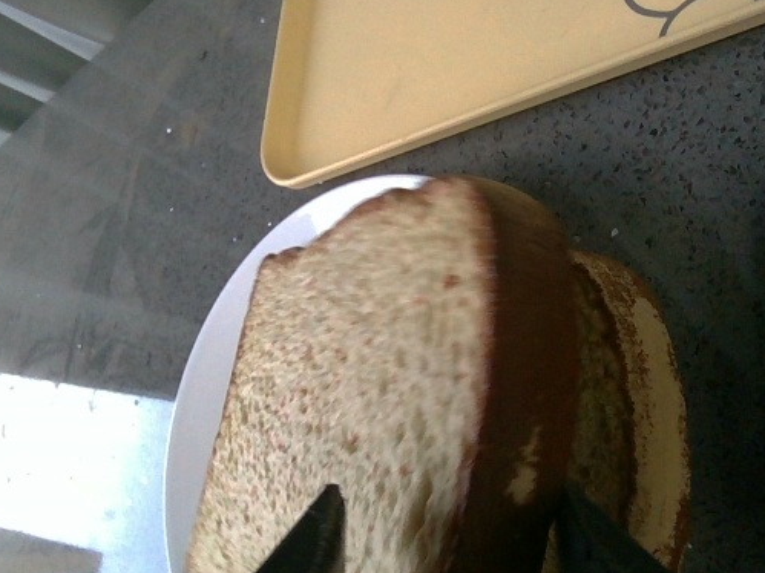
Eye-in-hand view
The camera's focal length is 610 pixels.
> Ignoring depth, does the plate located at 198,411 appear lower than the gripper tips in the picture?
nope
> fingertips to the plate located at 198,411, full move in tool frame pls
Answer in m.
0.098 m left, 0.086 m down, 0.152 m forward
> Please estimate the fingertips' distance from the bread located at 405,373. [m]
0.031 m
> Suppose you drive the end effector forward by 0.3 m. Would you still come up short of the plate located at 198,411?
nope
